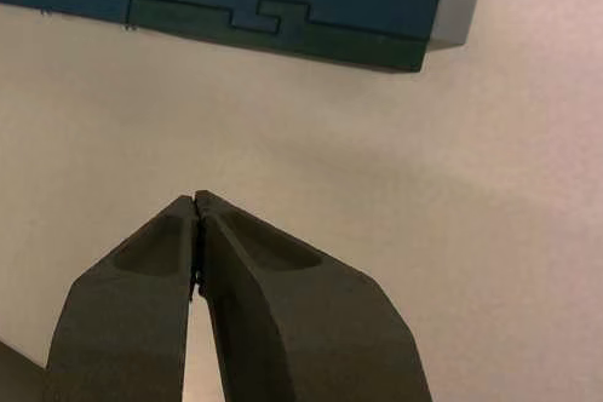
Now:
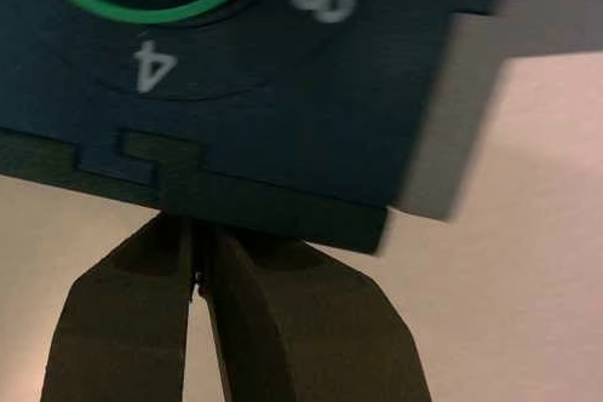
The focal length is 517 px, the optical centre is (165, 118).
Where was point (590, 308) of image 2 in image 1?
out of view
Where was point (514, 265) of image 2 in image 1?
[559, 165]
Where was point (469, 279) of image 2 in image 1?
[522, 180]
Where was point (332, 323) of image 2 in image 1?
on the gripper
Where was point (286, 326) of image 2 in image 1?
on the gripper
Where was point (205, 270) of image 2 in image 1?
on the gripper
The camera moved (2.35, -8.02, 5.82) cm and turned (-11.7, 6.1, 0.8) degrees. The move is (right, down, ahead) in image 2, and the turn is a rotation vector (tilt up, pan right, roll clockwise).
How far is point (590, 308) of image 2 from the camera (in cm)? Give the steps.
In image 1: out of view, so can't triangulate
Depth ≈ 17.7 cm
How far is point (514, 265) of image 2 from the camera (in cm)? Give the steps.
In image 1: (559, 165)
Lens distortion: small
Corrected for the turn = (559, 165) rotated by (11.7, -6.1, -0.8) degrees = (479, 55)
Shift in y = 55 - 265 = -210 px
Pixels from centre = 55 - 118 = -63 px
Depth = (focal length · move down - pixels from centre · move ahead) / shift = (517 · (-8.02) - (-63) · 5.82) / (-210) = (-4146.34 - (-366.66)) / (-210) = -3779.68 / (-210) = 18.0 cm
